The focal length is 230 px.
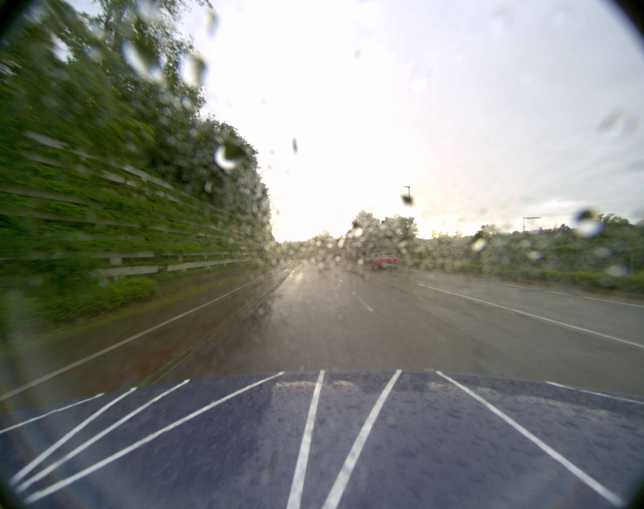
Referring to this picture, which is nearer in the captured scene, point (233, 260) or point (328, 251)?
point (233, 260)

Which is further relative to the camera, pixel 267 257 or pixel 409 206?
pixel 267 257

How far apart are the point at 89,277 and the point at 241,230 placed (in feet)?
57.5

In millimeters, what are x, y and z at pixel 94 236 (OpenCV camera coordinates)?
(-6938, -630, 6845)

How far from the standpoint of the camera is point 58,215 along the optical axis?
6.16 m

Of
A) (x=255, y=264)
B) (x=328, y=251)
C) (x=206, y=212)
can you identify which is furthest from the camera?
(x=328, y=251)

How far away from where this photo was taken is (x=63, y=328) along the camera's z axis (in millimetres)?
4904

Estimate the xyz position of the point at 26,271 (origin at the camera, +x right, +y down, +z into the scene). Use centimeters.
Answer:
(-637, 30, 486)

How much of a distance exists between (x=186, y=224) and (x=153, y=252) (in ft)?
12.9

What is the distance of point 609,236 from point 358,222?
4453cm

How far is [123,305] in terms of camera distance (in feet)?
21.1

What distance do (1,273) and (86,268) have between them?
1.53 m

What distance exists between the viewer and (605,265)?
3940 centimetres

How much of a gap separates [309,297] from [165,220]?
24.1ft

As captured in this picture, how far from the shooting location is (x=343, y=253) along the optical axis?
168ft

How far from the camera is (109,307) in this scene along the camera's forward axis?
5.99 m

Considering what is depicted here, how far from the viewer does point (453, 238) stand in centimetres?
7507

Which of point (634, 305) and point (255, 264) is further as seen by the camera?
point (255, 264)

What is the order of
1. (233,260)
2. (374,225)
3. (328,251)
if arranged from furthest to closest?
(328,251)
(374,225)
(233,260)

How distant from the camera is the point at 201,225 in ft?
42.9

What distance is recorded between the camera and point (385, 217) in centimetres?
3514

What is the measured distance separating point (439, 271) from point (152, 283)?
55.0 feet

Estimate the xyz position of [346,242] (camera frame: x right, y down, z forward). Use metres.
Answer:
(4.37, -2.66, 42.42)
